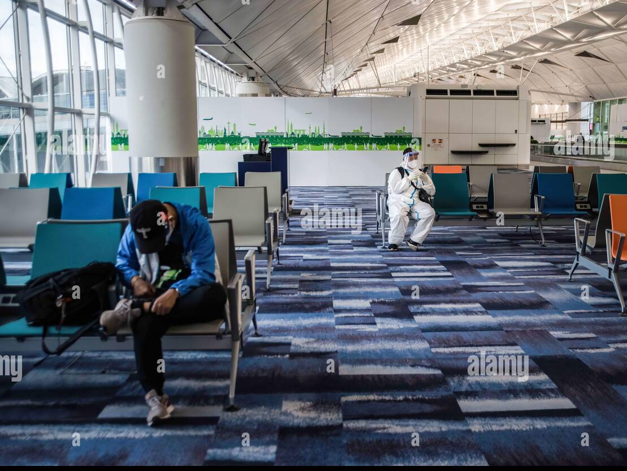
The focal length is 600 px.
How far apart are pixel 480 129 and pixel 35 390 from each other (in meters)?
17.0

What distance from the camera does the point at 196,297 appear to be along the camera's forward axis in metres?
3.55

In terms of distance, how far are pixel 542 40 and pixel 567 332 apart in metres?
25.4

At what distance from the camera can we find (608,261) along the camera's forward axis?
5820 mm

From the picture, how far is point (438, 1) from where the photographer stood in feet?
78.0

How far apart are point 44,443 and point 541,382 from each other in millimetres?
3028

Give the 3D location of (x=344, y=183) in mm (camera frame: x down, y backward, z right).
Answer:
(-1755, -20339, 1049)

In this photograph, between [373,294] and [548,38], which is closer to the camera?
[373,294]

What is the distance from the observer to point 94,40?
495 inches

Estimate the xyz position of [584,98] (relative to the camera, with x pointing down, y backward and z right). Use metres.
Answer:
(-11.55, -50.49, 22.81)

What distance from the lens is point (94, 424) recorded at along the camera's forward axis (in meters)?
3.43

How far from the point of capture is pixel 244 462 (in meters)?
2.99

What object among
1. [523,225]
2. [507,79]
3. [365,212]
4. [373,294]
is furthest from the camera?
[507,79]

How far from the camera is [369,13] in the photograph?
74.6ft

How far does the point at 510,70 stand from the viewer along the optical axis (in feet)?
176

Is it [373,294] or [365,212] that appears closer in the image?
[373,294]

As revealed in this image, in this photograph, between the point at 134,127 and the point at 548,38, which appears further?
the point at 548,38

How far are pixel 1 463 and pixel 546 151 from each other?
117 ft

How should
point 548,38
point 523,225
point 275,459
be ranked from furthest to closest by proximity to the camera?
point 548,38
point 523,225
point 275,459

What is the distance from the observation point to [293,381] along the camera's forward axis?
4029 mm

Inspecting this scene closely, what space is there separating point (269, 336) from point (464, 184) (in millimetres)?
5545

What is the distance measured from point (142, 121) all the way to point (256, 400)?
22.8 feet

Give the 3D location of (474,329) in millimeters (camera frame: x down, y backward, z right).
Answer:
(803, -5136, 1382)
